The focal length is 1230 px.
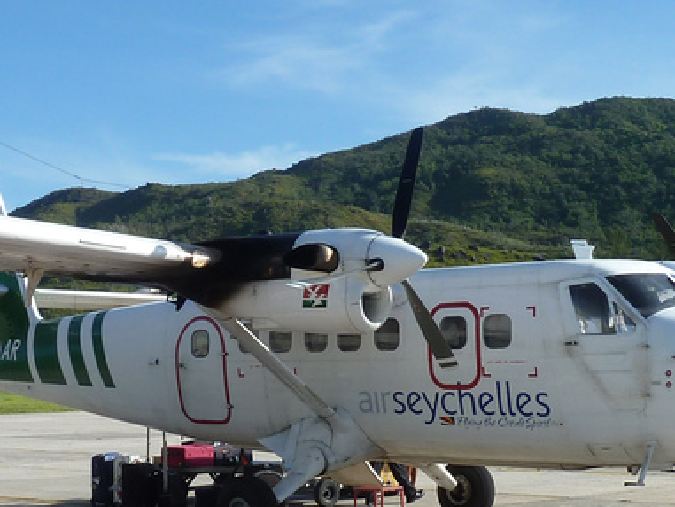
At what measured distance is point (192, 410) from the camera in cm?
1519

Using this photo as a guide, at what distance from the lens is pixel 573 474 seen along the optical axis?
22.9m

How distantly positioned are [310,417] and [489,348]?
8.09ft

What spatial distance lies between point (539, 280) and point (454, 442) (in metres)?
1.95

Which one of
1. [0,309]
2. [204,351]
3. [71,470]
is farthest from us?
[71,470]

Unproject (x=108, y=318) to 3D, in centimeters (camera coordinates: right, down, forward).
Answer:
(-309, 88, 1634)

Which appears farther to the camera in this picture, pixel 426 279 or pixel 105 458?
pixel 105 458

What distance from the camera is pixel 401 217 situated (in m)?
13.4

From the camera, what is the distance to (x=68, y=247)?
12.1m

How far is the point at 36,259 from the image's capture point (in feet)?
40.8

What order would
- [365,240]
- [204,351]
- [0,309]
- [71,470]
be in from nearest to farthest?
[365,240] < [204,351] < [0,309] < [71,470]

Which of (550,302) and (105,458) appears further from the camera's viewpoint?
(105,458)

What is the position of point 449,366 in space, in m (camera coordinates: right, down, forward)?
(1.15, 1.19, 12.90)

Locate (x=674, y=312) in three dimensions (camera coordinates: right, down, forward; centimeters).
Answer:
(319, 58, 1201)

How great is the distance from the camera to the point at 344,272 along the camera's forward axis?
12310mm

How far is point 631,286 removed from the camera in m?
12.3

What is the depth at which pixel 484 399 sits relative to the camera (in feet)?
41.6

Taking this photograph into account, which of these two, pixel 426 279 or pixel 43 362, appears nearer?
pixel 426 279

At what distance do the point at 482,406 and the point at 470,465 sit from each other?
1.80 m

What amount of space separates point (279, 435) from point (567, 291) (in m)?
3.96

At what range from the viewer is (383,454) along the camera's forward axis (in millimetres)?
13822

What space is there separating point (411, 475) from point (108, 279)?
21.2 ft

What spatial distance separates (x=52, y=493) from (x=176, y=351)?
4.98 m
